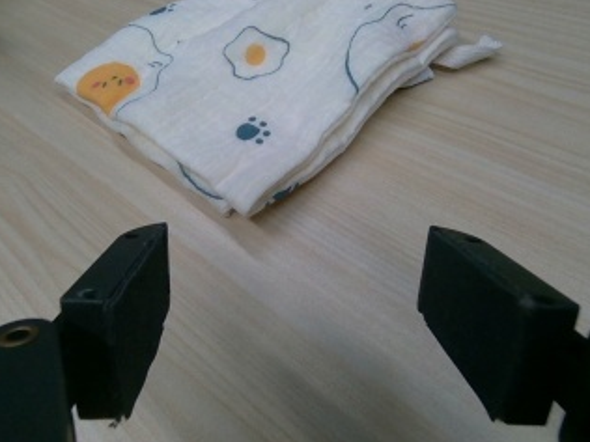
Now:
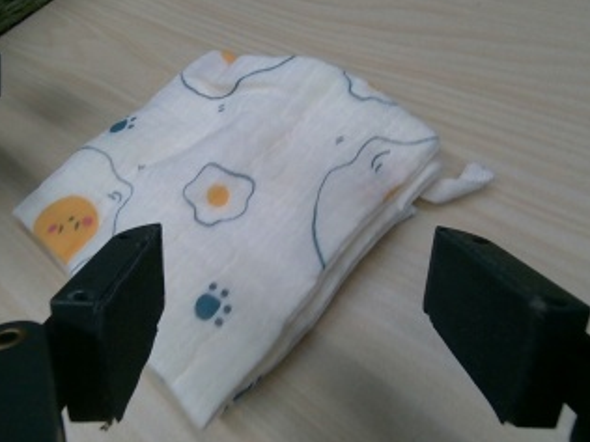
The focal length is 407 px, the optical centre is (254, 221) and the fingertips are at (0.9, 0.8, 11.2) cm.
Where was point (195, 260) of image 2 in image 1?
[234, 102]
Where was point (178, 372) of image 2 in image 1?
[222, 175]
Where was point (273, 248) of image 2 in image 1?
[307, 90]
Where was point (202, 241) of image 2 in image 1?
[241, 89]
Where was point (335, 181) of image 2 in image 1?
[366, 32]
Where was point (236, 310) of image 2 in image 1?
[274, 134]
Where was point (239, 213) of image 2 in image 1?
[275, 69]
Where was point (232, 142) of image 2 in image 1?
[270, 9]
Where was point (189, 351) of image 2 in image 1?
[232, 160]
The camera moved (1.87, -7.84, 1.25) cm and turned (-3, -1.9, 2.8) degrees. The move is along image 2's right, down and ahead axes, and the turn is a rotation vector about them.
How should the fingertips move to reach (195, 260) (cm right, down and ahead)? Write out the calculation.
Match in image 1: (234, 102)
Lens distortion: small
Corrected for the turn = (234, 102) rotated by (3, 1.9, -2.8) degrees = (241, 79)
Disparity in y = 79 - 260 = -181 px
Pixels from centre = 79 - 221 = -142 px
Depth = (focal length · move down - pixels from centre · move ahead) / disparity = (407 · (-7.84) - (-142) · 1.25) / (-181) = (-3190.88 - (-177.5)) / (-181) = -3013.38 / (-181) = 16.6 cm
Right of the camera = (x - centre x) · depth / focal length = (195 - 254) · 16.6 / 407 = -2.4 cm
Down from the camera = (y - centre y) · depth / focal length = (260 - 221) · 16.6 / 407 = 1.6 cm
From the fingertips = (right, down, depth) - fingertips = (-2.4, 1.6, 16.6) - (0.9, 0.8, 11.2) = (-3.3, 0.8, 5.4) cm
Would the fingertips close on that exact spot? no
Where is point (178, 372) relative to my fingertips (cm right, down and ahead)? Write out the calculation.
Match in image 1: (222, 175)
Lens distortion: small
Corrected for the turn = (222, 175) rotated by (3, 1.9, -2.8) degrees = (233, 155)
Disparity in y = 155 - 372 = -217 px
Pixels from centre = 155 - 221 = -66 px
Depth = (focal length · move down - pixels from centre · move ahead) / disparity = (407 · (-7.84) - (-66) · 1.25) / (-217) = (-3190.88 - (-82.5)) / (-217) = -3108.38 / (-217) = 14.3 cm
Right of the camera = (x - centre x) · depth / focal length = (178 - 254) · 14.3 / 407 = -2.7 cm
Down from the camera = (y - centre y) · depth / focal length = (372 - 221) · 14.3 / 407 = 5.3 cm
From the fingertips = (right, down, depth) - fingertips = (-2.7, 5.3, 14.3) - (0.9, 0.8, 11.2) = (-3.6, 4.5, 3.1) cm
Would the fingertips close on that exact spot? no
